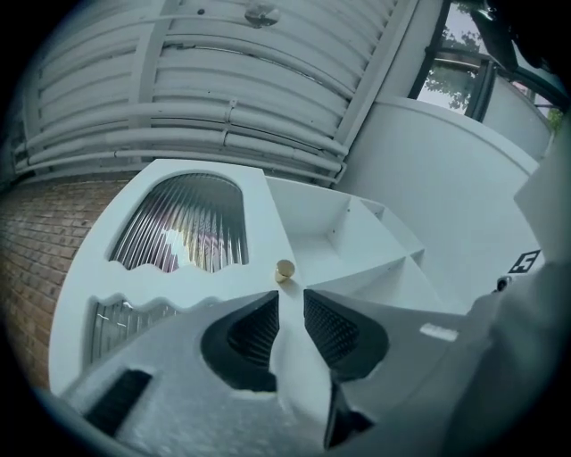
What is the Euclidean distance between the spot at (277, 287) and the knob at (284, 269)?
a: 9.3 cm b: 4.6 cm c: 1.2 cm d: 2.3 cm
d
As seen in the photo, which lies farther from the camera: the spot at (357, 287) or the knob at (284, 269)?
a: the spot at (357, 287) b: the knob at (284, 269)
a
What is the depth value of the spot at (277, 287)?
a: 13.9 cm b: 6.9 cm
a
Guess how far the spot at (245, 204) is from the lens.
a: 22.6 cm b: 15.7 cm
a
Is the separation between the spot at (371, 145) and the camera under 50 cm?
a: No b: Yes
a
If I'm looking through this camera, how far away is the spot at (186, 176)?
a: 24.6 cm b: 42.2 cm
a
